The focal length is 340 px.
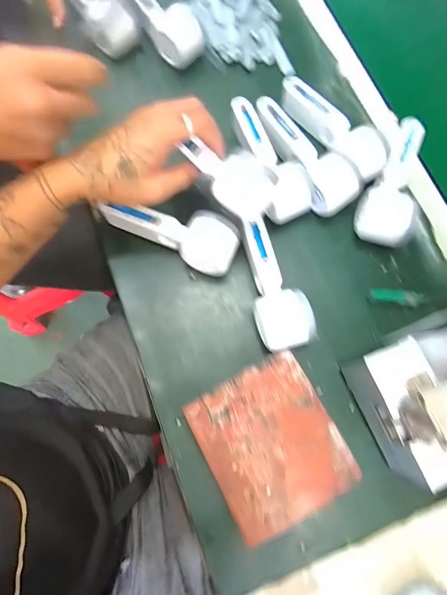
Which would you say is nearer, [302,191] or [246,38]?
[302,191]

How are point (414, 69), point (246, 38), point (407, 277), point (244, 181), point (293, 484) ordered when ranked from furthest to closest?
point (414, 69) → point (246, 38) → point (407, 277) → point (244, 181) → point (293, 484)

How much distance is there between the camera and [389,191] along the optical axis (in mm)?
410

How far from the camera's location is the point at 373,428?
368 mm

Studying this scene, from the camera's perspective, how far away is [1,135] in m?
0.287

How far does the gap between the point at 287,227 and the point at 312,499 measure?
1.038 ft

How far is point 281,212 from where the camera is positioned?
41.6 centimetres

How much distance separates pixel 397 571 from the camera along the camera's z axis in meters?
0.370

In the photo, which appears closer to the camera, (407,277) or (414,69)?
(407,277)

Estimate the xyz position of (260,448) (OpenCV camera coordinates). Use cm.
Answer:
(3.7, 15.1, 33.6)

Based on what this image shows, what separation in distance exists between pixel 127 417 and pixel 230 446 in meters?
0.257

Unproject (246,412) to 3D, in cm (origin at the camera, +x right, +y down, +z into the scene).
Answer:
(2.4, 11.8, 34.2)

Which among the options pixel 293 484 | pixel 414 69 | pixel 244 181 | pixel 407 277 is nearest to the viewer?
pixel 293 484

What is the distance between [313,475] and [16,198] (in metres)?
0.389

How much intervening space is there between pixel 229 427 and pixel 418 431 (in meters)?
0.173

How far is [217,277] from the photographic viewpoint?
417 mm

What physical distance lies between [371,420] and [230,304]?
0.202 metres

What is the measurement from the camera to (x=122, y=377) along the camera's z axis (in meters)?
0.534

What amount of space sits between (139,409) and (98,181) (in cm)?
35.9

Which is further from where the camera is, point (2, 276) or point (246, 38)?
point (246, 38)

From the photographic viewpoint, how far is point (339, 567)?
1.308 feet

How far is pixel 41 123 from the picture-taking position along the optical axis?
0.284 metres

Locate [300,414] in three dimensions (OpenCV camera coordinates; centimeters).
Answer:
(7.8, 12.0, 34.3)
